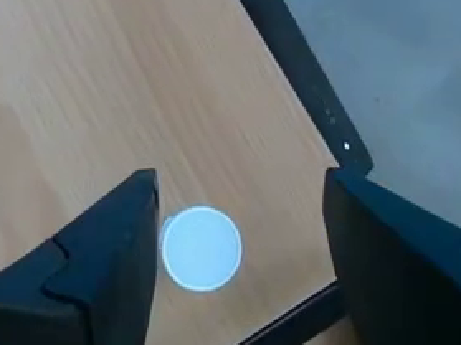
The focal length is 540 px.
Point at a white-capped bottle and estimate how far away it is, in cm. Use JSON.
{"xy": [200, 246], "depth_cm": 17.1}
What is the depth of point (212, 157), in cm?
24.0
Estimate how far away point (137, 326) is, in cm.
8.5
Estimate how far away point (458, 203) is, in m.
1.259
